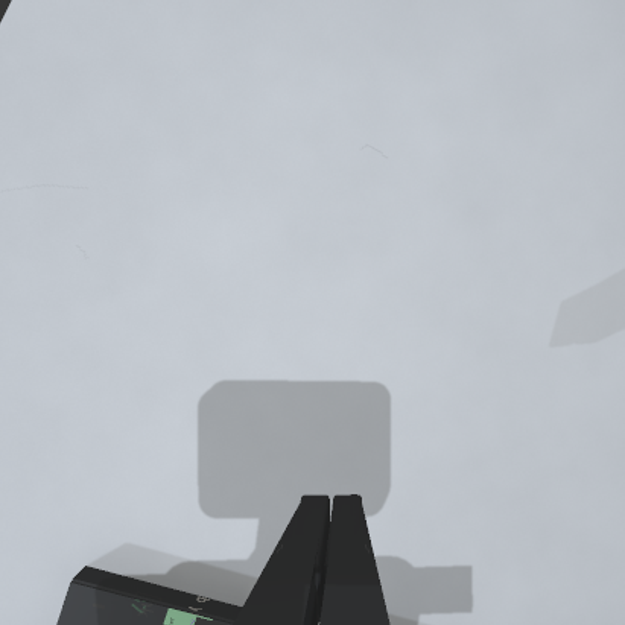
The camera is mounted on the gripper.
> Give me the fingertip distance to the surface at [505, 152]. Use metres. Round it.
The distance separating the surface at [505, 152] from the fingertips is 0.16 m.
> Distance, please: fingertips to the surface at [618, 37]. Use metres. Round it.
Straight-line range from the fingertips to the surface at [618, 37]: 0.23 m.
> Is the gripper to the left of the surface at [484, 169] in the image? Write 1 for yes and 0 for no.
1
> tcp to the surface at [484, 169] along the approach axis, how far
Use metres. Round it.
The remaining forward travel before the fingers are even with the surface at [484, 169] is 0.09 m.
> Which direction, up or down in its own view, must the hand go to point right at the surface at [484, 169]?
As shown by the wrist cam, the gripper reaches the surface at [484, 169] in aim by moving up.
